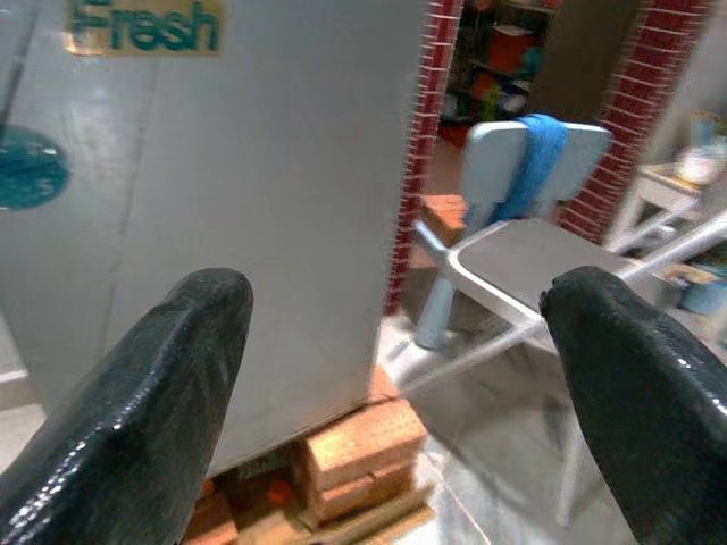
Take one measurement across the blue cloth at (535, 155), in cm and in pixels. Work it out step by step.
True span: about 23.1 cm
Opposite edges: (516, 218), (547, 116)
Span in the image = sqrt((547 - 516)^2 + (218 - 116)^2) = 107 px
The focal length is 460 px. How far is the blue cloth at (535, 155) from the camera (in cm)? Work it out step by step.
Distance from the camera = focal length * true span / span in the image = 460 * 23.1 / 107 = 99.3 cm
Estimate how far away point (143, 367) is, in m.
0.062
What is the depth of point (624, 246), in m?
1.008
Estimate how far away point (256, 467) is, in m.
0.912
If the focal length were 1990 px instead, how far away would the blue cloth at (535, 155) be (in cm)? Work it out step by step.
Distance from the camera = focal length * true span / span in the image = 1990 * 23.1 / 107 = 429.6 cm
